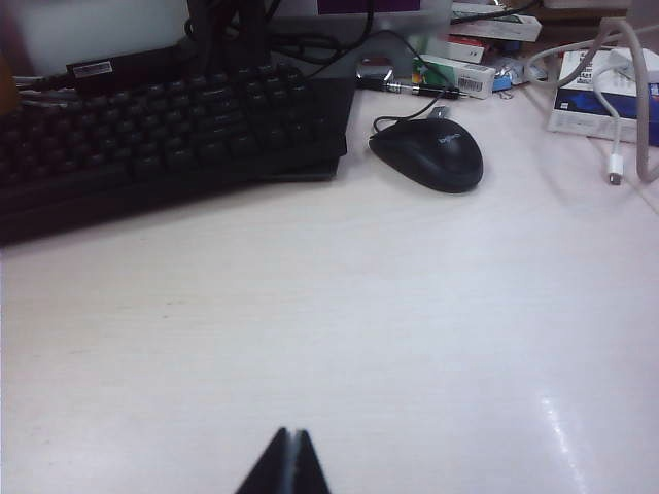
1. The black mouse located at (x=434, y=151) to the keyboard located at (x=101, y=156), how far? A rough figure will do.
About 249 mm.
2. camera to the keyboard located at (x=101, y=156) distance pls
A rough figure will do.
About 347 mm.
